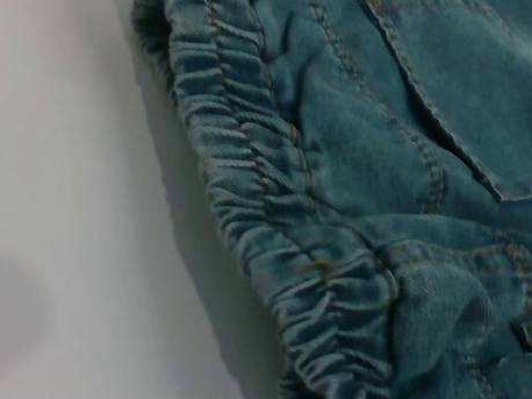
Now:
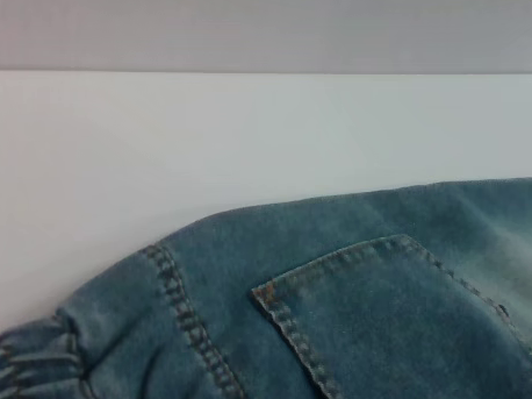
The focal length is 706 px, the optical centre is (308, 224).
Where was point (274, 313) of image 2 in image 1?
[381, 19]
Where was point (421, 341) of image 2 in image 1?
[493, 85]
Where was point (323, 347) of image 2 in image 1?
[415, 62]
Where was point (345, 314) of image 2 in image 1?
[436, 44]
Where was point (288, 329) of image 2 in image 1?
[391, 36]
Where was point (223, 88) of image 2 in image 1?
out of view
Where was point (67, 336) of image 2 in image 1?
out of view
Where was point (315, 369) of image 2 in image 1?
[410, 73]
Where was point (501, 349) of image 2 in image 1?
out of view
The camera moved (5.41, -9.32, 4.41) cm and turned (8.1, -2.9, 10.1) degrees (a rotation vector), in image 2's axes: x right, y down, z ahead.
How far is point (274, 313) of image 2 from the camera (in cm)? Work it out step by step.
In image 1: (381, 19)
Lens distortion: small
Corrected for the turn = (381, 19) rotated by (-8.1, 2.9, -10.1) degrees = (387, 110)
Disparity in y = 110 - 313 = -203 px
Pixels from centre = 110 - 224 = -114 px
Depth = (focal length * move down - pixels from centre * move ahead) / disparity = (706 * (-9.32) - (-114) * 4.41) / (-203) = (-6579.92 - (-502.74)) / (-203) = -6077.18 / (-203) = 29.9 cm
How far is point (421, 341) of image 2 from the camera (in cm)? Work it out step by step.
In image 1: (493, 85)
Lens distortion: small
Corrected for the turn = (493, 85) rotated by (-8.1, 2.9, -10.1) degrees = (509, 152)
Disparity in y = 152 - 341 = -189 px
Pixels from centre = 152 - 224 = -72 px
Depth = (focal length * move down - pixels from centre * move ahead) / disparity = (706 * (-9.32) - (-72) * 4.41) / (-189) = (-6579.92 - (-317.52)) / (-189) = -6262.4 / (-189) = 33.1 cm
